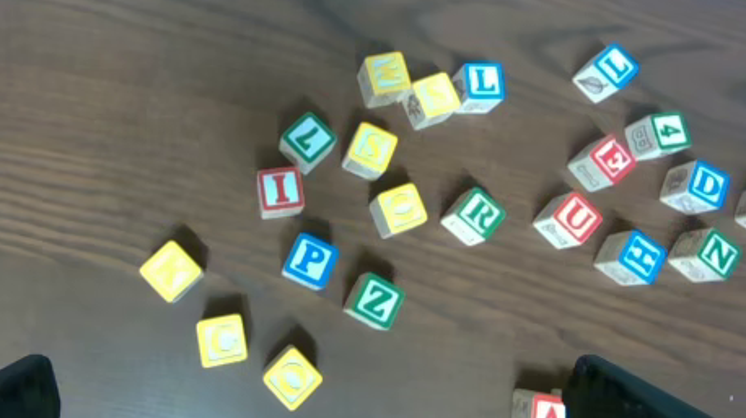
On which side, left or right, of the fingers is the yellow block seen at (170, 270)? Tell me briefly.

Left, I think.

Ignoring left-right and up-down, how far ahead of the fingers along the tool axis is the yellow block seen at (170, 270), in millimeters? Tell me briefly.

Around 225 mm forward.

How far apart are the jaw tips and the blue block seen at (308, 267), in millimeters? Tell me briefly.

Looks like 269 mm.

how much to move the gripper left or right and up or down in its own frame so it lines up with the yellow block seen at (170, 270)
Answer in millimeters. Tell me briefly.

The gripper should go 91 mm left and 125 mm down.

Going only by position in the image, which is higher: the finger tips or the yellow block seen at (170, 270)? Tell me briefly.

In the image, the yellow block seen at (170, 270) appears higher than the finger tips.

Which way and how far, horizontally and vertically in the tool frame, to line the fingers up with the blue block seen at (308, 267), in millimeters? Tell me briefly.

Shift 1 mm right and 129 mm down.

